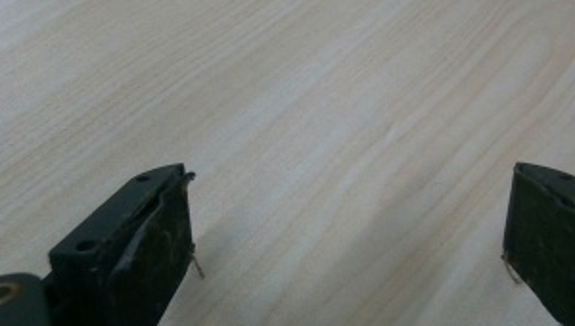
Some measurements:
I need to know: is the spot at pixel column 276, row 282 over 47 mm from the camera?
Yep
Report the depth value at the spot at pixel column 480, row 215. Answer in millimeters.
125 mm
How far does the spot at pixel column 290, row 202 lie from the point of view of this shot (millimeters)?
123 mm
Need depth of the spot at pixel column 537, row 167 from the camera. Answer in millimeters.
85 mm
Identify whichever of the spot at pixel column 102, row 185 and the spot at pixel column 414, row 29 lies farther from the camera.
The spot at pixel column 414, row 29
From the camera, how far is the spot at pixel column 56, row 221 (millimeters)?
118 mm
